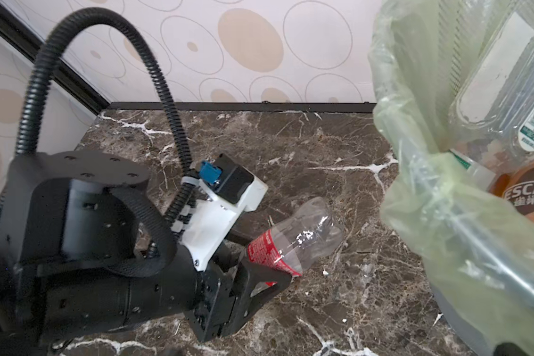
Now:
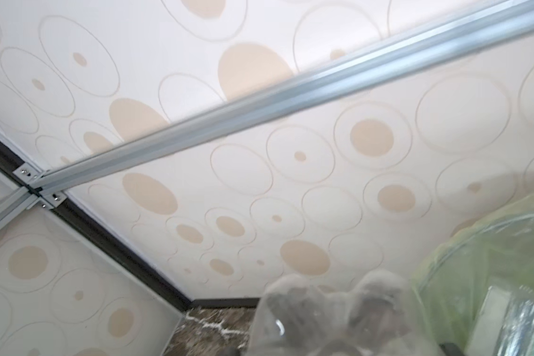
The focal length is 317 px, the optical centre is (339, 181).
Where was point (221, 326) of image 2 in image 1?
[145, 126]
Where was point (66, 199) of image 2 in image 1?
out of view
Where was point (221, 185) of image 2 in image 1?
out of view
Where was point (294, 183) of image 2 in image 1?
out of view
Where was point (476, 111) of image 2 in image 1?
out of view
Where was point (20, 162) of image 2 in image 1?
out of view
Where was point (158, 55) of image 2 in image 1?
out of view
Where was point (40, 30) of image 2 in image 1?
out of view
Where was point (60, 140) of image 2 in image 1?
out of view
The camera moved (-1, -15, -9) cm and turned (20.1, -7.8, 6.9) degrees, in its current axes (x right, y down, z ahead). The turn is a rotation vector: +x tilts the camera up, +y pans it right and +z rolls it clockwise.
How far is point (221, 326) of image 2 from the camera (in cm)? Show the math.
In image 1: (145, 126)
Lens distortion: small, but non-square pixels can throw off triangulation
Depth ≈ 72.9 cm
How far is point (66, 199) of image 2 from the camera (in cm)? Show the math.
In image 1: out of view, so can't triangulate
Depth ≈ 64.8 cm
